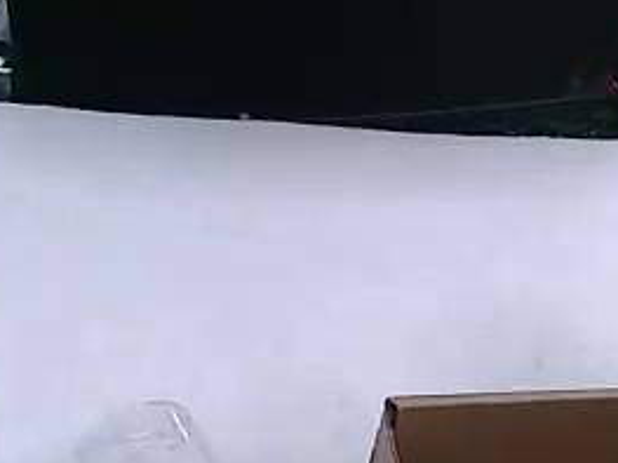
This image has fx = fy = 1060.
Checking the surface at (501, 179) against the surface at (367, 17), the one with less depth is the surface at (501, 179).
From the lens, the surface at (301, 62) is about 64.1 centimeters away.
Measured in 3D, the distance from the surface at (367, 17) to the surface at (417, 346) is 29.4 centimeters.
Going straight from the surface at (398, 388) to the surface at (501, 179) covers 15.0 centimeters.
Looking through the camera, the surface at (10, 144) is about 45.2 centimeters away.
